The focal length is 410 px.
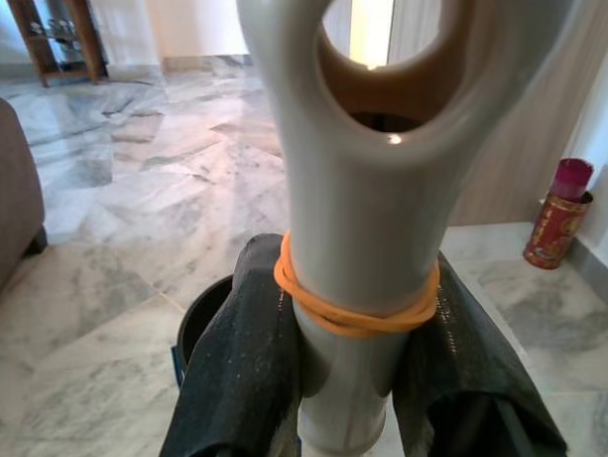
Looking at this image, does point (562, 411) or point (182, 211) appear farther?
point (182, 211)

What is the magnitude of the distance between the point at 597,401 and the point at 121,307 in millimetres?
1099

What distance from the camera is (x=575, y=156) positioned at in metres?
1.089

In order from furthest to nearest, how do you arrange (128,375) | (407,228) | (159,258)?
(159,258), (128,375), (407,228)

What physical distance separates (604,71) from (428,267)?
1.245 metres

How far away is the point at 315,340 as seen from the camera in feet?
0.210

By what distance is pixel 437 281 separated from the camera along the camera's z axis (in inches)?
2.43

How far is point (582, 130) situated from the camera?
3.485ft

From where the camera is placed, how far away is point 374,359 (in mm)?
64

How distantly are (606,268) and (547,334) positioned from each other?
246 millimetres

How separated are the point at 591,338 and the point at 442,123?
111.5cm

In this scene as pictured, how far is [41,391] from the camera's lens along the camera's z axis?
87.6 cm

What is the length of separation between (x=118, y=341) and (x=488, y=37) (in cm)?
106.2

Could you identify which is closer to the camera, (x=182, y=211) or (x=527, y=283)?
(x=527, y=283)

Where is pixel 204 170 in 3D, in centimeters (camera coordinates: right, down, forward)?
(-38.4, -22.6, 157.2)

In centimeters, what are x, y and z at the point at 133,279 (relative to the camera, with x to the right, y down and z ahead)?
(-46.9, 14.0, 111.7)

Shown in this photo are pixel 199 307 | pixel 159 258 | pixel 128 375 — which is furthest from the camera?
pixel 159 258

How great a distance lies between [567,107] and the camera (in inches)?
41.25

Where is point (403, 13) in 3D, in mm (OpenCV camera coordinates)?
(285, -617, 1146)

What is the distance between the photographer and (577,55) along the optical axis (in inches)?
37.91

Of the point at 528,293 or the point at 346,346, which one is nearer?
the point at 346,346

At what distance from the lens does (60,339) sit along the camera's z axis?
968 millimetres

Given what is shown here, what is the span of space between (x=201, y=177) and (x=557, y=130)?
117.1cm
